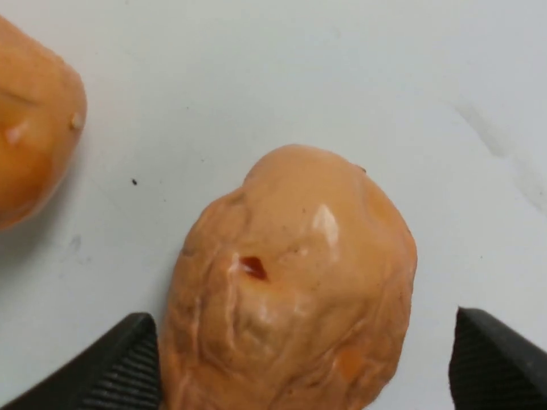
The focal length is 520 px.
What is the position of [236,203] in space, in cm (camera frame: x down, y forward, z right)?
(0.0, 12.0, -0.9)

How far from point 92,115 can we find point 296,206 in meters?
0.07

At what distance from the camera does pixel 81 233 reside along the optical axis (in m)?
0.16

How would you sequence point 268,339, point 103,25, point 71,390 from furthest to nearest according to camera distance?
point 103,25
point 268,339
point 71,390

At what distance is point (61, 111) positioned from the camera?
12.3 centimetres

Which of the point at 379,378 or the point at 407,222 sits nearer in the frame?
the point at 379,378

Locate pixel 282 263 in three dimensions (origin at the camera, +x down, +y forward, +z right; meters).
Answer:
(0.012, 0.109, 0.002)

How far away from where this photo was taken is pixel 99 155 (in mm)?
154

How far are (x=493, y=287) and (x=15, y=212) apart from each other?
0.475ft

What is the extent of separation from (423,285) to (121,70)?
11.5cm

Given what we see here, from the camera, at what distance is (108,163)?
0.15m

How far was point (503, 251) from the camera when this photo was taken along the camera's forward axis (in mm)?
170

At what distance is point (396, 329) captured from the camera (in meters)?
0.12

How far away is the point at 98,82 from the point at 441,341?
136mm

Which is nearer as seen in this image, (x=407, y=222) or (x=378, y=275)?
(x=378, y=275)

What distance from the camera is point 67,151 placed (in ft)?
0.42

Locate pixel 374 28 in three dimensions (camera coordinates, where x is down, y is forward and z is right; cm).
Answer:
(-5.3, 15.5, 3.0)

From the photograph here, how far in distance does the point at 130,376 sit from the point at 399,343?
6.2 centimetres

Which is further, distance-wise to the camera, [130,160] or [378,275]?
[130,160]

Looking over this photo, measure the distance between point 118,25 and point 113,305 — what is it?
0.08 metres

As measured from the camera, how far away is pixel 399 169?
162mm

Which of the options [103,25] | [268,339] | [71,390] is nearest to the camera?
[71,390]

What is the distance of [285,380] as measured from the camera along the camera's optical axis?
4.26 inches
